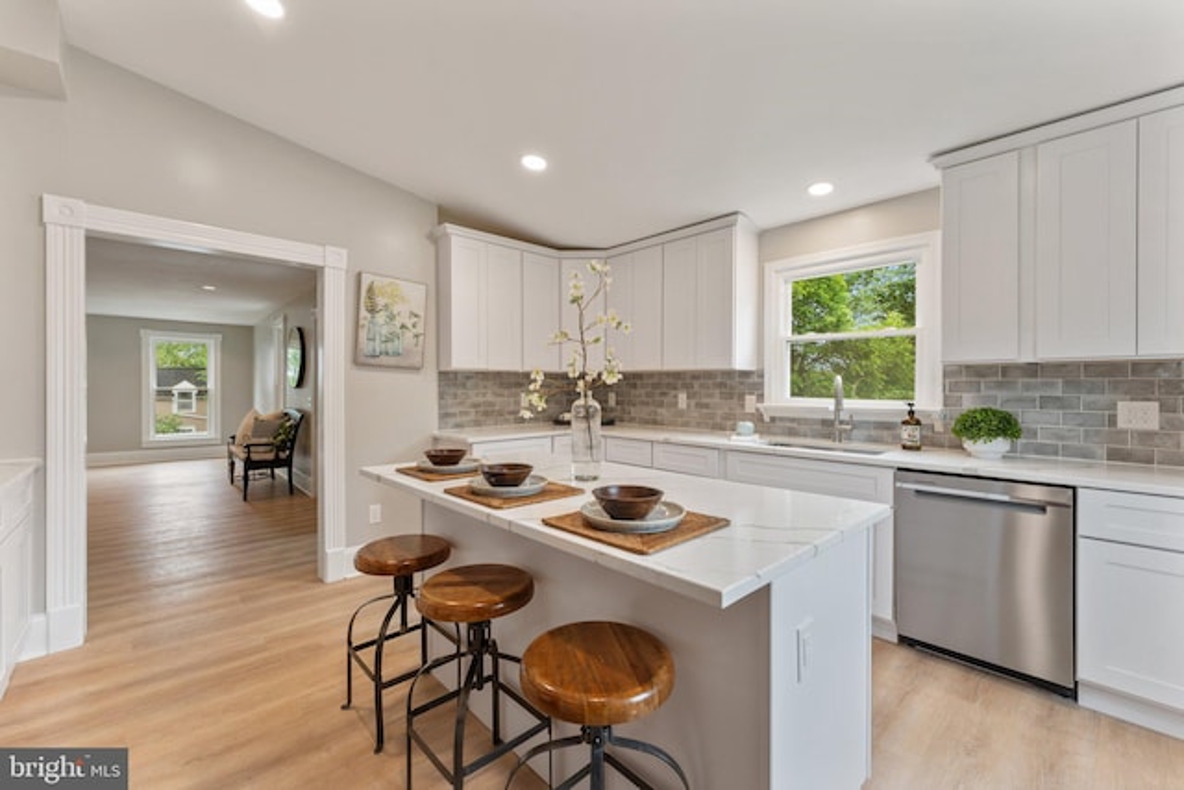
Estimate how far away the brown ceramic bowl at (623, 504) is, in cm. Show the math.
Edges: (592, 494), (663, 494)
Real size ≈ 17.6 cm
Size in the image = 663 - 592 = 71 px
Focal length ≈ 510 px
Depth = focal length × real size / size in the image = 510 × 17.6 / 71 = 126.4 cm
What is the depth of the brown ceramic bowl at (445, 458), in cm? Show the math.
Edges: (424, 455), (466, 455)
Real size ≈ 17.7 cm
Size in the image = 466 - 424 = 42 px
Depth = focal length × real size / size in the image = 510 × 17.7 / 42 = 214.9 cm
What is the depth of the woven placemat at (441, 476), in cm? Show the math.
Edges: (395, 471), (476, 475)
Real size ≈ 32.2 cm
Size in the image = √((476 - 395)² + (475 - 471)²) = 81 px
Depth = focal length × real size / size in the image = 510 × 32.2 / 81 = 202.7 cm
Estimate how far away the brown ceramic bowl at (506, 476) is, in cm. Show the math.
Edges: (480, 474), (532, 472)
Real size ≈ 16.8 cm
Size in the image = √((532 - 480)² + (474 - 472)²) = 52 px
Depth = focal length × real size / size in the image = 510 × 16.8 / 52 = 164.8 cm
